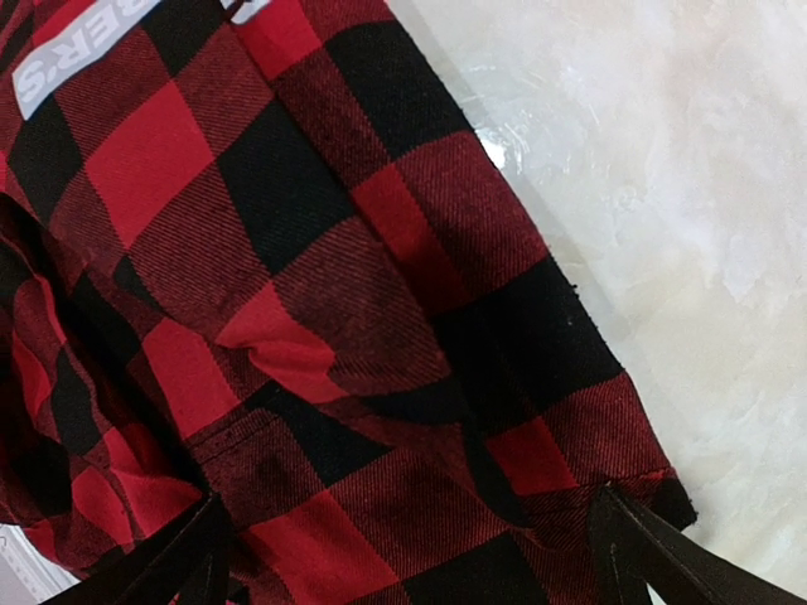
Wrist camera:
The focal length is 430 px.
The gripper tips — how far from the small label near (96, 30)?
7.1 inches

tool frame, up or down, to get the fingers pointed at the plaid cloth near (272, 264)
up

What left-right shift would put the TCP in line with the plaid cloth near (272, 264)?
left: 1.2 inches

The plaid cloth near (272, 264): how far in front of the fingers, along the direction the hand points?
1.1 inches

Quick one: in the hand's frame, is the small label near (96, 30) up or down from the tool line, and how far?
up: 5.1 inches

